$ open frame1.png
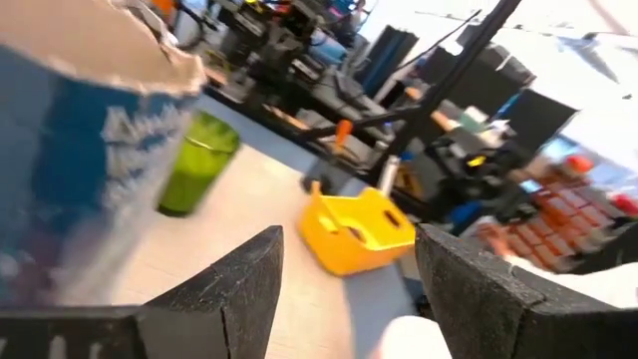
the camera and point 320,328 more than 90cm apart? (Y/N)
N

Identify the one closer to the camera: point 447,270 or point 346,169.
It's point 447,270.

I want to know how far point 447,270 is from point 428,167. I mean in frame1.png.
Around 144.2cm.

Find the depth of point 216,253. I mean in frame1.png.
The camera is 36.9cm from point 216,253.

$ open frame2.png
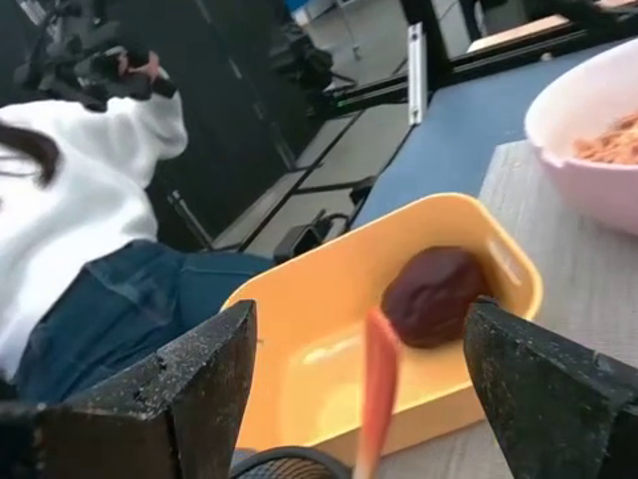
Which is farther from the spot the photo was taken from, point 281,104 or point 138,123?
The more distant is point 281,104.

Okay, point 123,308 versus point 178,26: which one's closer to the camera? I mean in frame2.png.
Should be point 123,308.

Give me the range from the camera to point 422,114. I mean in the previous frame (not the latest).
Looks like 80.2cm.

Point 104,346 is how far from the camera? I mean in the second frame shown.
Around 56.5cm.

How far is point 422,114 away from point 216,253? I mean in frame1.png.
~62.1cm

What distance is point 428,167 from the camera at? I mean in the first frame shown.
145.1cm.

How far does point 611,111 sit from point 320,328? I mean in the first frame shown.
424.6cm or so.

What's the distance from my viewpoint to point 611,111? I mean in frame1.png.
327.1cm or so.

